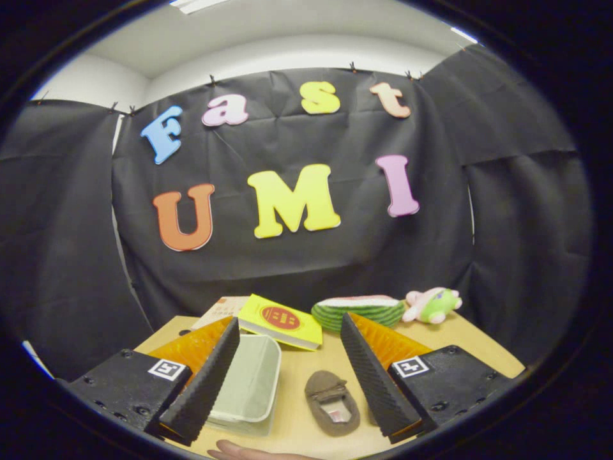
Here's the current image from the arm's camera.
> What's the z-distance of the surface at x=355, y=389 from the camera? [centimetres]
33.0 cm.
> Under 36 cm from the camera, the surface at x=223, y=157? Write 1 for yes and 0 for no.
0
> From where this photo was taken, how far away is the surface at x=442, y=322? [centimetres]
51.3 cm.
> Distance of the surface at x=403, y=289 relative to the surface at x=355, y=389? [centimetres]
66.4 cm.
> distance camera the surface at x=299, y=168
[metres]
0.877 m.
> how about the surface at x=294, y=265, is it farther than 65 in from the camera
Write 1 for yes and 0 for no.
0
